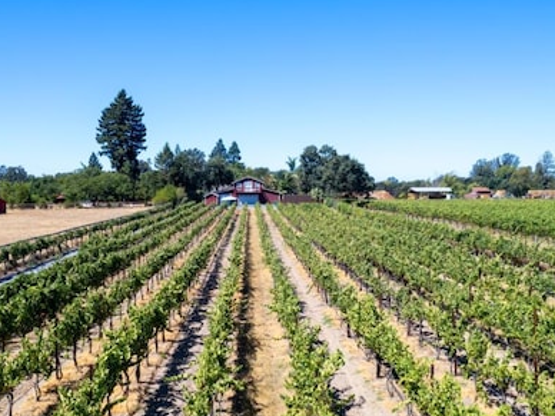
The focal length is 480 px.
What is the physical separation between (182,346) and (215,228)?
101ft

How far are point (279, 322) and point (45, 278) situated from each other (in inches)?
460

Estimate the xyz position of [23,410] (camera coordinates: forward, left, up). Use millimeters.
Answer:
(11986, 6378, -5087)

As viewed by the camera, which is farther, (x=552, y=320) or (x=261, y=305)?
(x=261, y=305)

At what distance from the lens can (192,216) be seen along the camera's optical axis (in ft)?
193

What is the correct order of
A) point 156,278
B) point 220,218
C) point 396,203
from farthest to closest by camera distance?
point 396,203, point 220,218, point 156,278

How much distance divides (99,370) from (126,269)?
769 inches

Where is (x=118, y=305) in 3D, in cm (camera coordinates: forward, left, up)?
(1983, 667, -405)

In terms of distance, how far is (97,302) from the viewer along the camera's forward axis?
1691cm

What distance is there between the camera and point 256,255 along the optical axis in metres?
35.8

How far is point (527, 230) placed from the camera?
130 ft

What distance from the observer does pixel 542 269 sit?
29940 mm

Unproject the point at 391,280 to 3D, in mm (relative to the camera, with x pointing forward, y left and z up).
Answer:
(27073, -6299, -4046)

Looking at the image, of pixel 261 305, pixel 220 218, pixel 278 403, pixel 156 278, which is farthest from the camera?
pixel 220 218

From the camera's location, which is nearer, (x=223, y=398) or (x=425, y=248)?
(x=223, y=398)

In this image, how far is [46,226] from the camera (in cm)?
5535

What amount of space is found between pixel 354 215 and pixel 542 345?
170 feet

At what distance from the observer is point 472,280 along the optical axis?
2270cm

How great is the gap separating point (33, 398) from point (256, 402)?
19.5ft

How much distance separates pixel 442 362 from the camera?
1576cm

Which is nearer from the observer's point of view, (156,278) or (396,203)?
(156,278)

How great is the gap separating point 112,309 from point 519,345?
561 inches

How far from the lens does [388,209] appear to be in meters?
75.6
